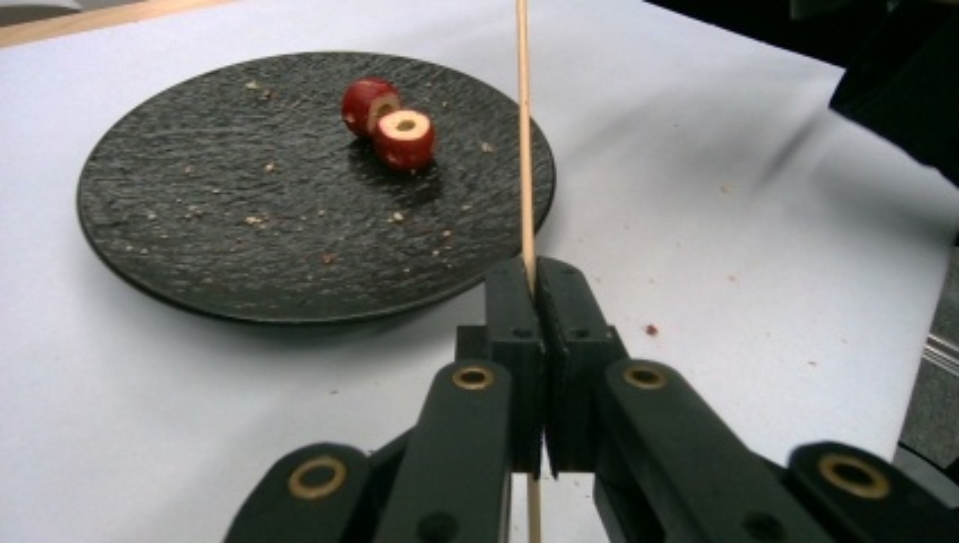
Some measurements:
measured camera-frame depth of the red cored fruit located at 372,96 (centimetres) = 24.5
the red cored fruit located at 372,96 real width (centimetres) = 2.1
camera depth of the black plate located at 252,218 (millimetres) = 212
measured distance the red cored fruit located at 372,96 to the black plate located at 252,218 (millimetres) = 85
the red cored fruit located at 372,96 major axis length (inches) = 1.2
